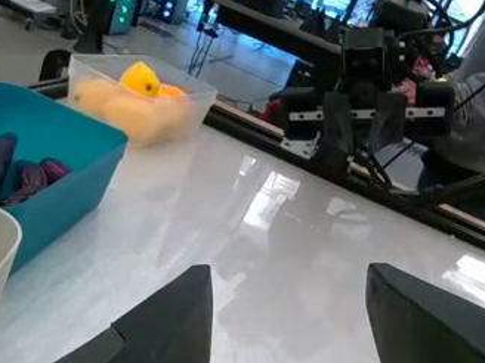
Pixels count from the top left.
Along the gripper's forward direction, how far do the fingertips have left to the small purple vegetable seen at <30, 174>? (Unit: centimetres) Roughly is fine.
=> Around 28 cm to go.
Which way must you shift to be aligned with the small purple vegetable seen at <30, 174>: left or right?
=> Left for the small purple vegetable seen at <30, 174>.
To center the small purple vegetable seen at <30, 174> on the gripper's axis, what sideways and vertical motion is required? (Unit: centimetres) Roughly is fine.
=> Move 19 cm to the left and 5 cm down.
